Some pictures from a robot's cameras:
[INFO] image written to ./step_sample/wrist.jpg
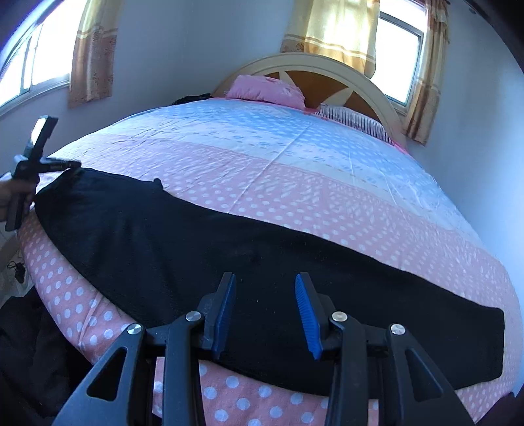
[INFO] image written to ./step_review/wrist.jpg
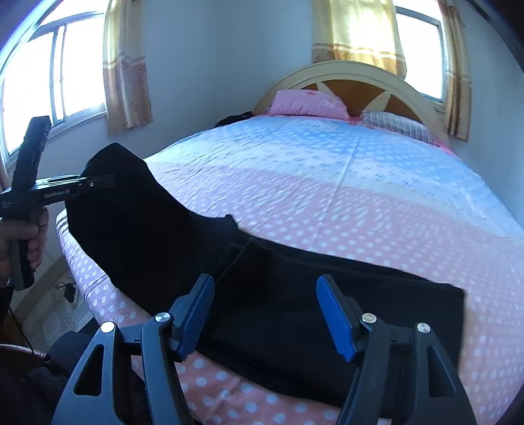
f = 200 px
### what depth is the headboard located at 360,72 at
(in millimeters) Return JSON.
{"value_mm": 1174}

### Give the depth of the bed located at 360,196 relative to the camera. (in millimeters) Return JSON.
{"value_mm": 359}

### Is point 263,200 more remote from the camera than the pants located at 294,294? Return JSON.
{"value": true}

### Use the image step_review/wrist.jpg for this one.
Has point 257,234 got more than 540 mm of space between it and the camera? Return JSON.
{"value": false}

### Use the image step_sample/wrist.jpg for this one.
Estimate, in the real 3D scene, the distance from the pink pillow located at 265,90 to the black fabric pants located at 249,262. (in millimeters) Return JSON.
{"value_mm": 1426}

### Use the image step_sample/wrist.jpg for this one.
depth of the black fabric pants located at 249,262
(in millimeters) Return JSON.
{"value_mm": 185}

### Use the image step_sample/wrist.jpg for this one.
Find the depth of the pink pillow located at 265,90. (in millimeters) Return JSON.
{"value_mm": 1203}

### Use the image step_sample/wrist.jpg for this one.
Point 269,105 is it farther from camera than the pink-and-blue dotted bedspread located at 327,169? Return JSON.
{"value": true}

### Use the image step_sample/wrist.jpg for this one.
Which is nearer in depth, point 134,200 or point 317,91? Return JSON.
{"value": "point 134,200"}

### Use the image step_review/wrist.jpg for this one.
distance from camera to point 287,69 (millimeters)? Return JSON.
{"value_mm": 1477}

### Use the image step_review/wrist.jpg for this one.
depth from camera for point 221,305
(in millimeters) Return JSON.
{"value_mm": 176}

